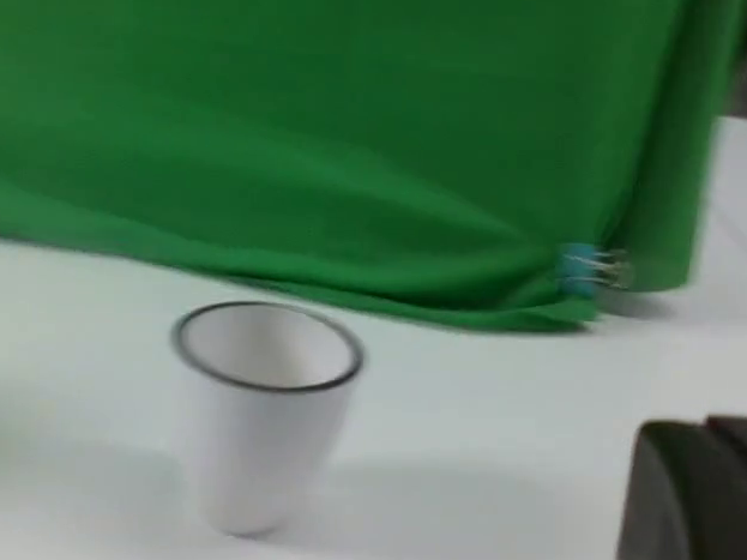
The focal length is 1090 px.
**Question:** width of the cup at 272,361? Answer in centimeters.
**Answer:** I'd estimate 6 cm.

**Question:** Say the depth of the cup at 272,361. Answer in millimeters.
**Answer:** 455 mm.

